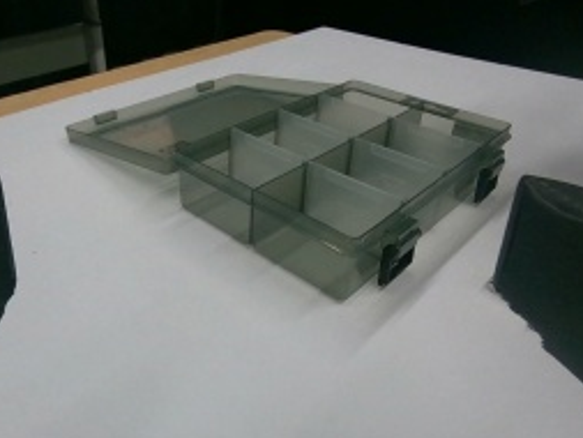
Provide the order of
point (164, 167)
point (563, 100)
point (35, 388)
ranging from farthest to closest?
1. point (563, 100)
2. point (164, 167)
3. point (35, 388)

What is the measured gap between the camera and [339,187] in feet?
0.95

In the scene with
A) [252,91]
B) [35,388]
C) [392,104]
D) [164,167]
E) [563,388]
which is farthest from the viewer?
[252,91]

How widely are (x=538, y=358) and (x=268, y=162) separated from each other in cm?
17.6

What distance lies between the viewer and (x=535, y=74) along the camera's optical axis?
0.61m

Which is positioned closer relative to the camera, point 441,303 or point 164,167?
point 441,303

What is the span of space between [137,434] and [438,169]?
21.6 cm

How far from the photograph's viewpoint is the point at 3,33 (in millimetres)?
1526

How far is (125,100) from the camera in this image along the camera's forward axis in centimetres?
46.9

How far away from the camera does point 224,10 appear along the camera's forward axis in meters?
1.92

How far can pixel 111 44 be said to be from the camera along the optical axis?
172.1 cm

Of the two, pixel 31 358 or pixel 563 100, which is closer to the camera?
pixel 31 358

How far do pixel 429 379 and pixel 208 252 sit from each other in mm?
132

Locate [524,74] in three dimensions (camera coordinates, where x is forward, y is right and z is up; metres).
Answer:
(0.610, 0.261, 0.165)

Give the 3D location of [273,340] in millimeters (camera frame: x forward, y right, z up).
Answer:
(236, -9, -56)

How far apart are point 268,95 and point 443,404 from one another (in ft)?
1.14

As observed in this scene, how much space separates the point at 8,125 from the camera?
40.3 cm

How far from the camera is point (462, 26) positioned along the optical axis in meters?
1.10

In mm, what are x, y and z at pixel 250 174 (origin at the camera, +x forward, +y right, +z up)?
(330, -28, 30)

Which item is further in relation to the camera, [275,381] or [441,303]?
[441,303]

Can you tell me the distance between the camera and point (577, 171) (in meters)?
0.41

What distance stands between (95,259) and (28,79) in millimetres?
1565

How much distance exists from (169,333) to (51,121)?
280 millimetres
